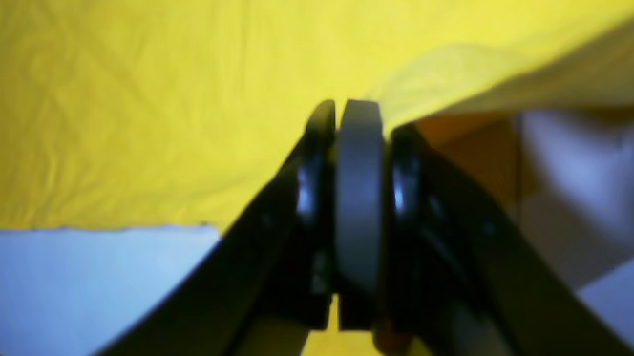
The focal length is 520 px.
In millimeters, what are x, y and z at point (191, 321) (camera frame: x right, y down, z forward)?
(-15, 18, 67)

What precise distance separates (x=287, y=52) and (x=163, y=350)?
221 millimetres

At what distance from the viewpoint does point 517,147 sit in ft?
0.62

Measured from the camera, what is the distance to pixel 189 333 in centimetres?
6.5

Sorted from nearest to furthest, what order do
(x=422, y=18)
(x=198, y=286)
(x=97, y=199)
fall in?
1. (x=198, y=286)
2. (x=422, y=18)
3. (x=97, y=199)

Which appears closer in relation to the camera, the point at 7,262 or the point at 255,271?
the point at 255,271

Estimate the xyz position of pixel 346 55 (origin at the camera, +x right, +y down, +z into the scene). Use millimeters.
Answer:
(14, -57, 246)

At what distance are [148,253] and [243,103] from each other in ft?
0.37

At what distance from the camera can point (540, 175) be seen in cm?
18.4

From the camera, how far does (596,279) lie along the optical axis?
0.556 ft

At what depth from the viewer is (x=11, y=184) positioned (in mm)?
428

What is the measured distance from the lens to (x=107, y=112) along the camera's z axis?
35.8 centimetres

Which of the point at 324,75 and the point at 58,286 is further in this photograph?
the point at 58,286

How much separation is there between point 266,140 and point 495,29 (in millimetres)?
125

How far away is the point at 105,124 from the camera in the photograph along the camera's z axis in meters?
0.36

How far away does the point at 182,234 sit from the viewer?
306 mm

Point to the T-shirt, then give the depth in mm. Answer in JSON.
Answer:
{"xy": [236, 15], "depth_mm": 291}

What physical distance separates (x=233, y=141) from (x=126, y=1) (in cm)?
14.1
